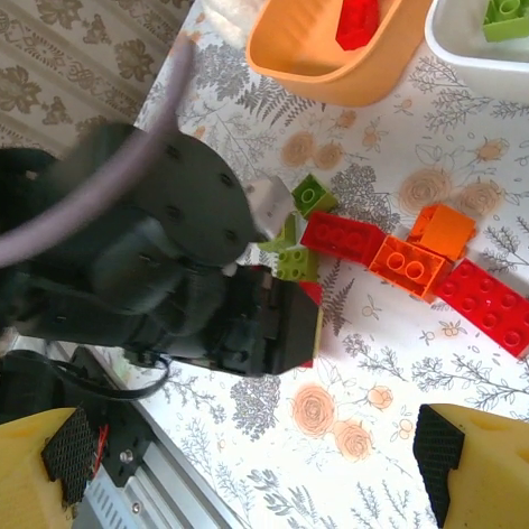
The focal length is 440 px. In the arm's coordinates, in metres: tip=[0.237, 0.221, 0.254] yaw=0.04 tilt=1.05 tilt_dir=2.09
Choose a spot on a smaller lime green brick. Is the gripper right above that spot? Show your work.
Smaller lime green brick: pixel (311, 195)
Spot straight below the gripper: (502, 447)
Error right in the image ≈ -0.103 m
Error up in the image ≈ 0.214 m
Image right, in the arm's axes = (cos(yaw), sin(yaw)) = (cos(0.04), sin(0.04)) = (0.999, 0.040)
Image up, in the arm's axes = (-sin(yaw), cos(yaw)) = (-0.040, 0.999)
Move = error right × image right + error up × image up = -0.103 × (0.999, 0.040) + 0.214 × (-0.040, 0.999) = (-0.111, 0.210) m
Goal = tip + move = (0.237, 0.221) + (-0.111, 0.210) = (0.126, 0.431) m
Distance to move = √((-0.111)² + 0.210²) = 0.238 m
Lined up (within 0.02 m)? 0.238 ≥ 0.02, so no
